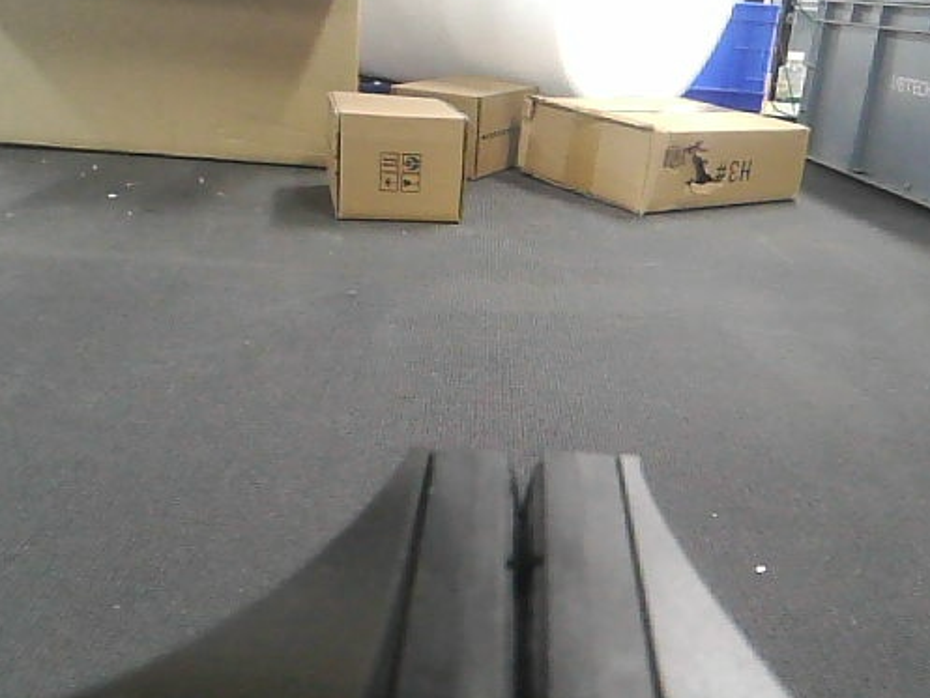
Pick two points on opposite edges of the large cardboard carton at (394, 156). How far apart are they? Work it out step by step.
Physical size ≈ 11.2 cm
Endpoints: (332, 154), (463, 159)
Apparent size = √((463 - 332)² + (159 - 154)²) = 131 px
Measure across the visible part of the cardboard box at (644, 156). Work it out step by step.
Physical size ≈ 31.1 cm
Endpoints: (521, 155), (803, 159)
Apparent size = √((803 - 521)² + (159 - 155)²) = 282 px
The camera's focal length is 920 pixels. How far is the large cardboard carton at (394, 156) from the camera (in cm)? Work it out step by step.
Distance from the camera = focal length · physical size / apparent size = 920 · 11.2 / 131 = 78.7 cm
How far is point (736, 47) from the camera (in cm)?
154.6
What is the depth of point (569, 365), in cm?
54.8
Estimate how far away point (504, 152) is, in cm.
105.0
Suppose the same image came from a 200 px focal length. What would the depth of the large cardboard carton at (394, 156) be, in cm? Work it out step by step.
Distance from the camera = focal length · physical size / apparent size = 200 · 11.2 / 131 = 17.1 cm
